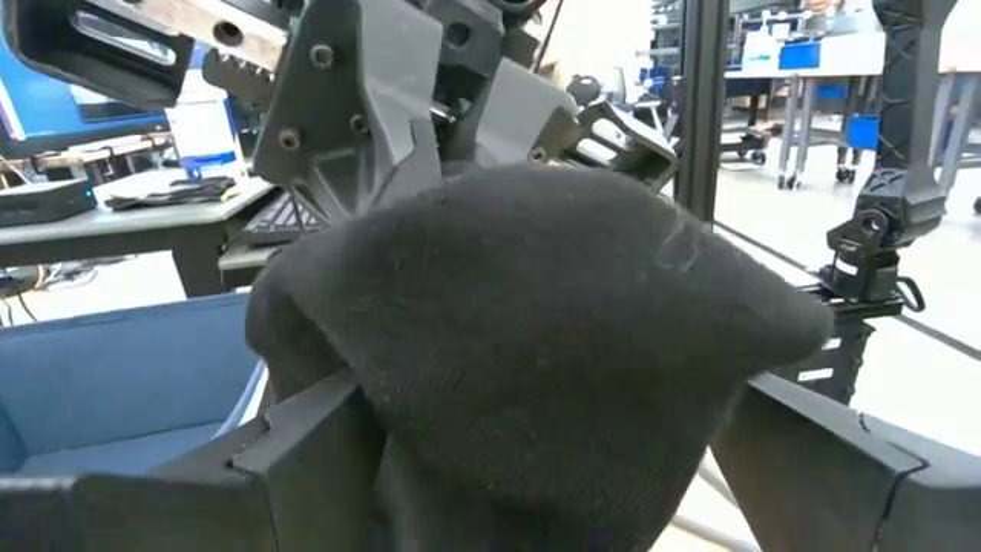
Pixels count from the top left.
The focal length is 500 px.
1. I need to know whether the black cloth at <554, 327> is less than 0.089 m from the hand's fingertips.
Yes.
